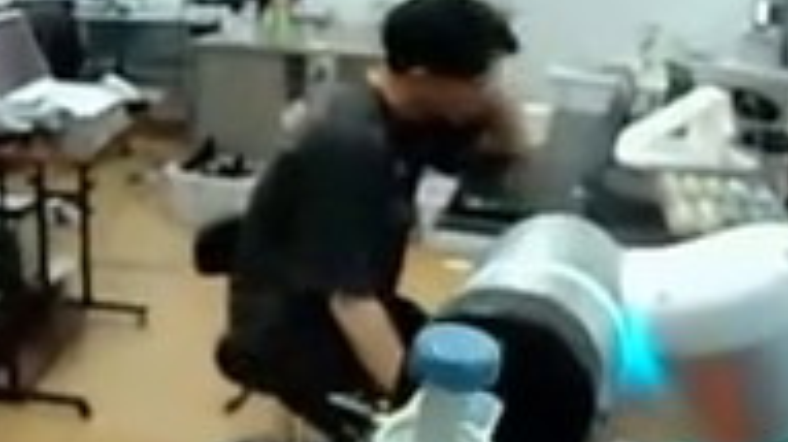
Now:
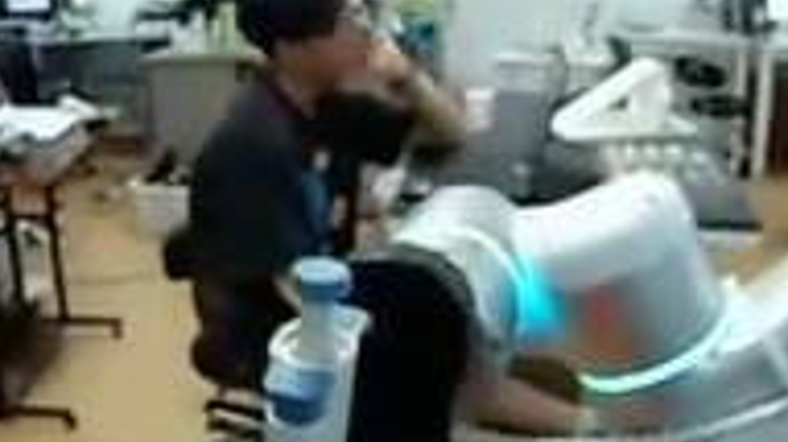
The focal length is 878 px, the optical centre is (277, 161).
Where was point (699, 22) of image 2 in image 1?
[756, 54]
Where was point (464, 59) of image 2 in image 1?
[518, 71]
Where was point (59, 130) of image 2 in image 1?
[99, 108]
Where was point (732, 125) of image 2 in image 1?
[781, 162]
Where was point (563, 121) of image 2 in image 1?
[624, 146]
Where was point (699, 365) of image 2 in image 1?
out of view
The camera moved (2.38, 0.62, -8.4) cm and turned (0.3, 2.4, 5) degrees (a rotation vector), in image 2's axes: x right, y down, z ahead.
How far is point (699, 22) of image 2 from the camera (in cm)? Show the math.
Same point in image 1: (756, 54)
Lens distortion: too large to triangulate
Depth by eye ≈ 470.6 cm
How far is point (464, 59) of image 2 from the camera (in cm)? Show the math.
Same point in image 1: (518, 71)
Lens distortion: small
Corrected for the turn = (518, 71) rotated by (-0.3, -2.4, -5) degrees = (470, 58)
Parallax in x = 470 - 464 = 6 px, too small to triangulate
Depth by eye ≈ 505.9 cm
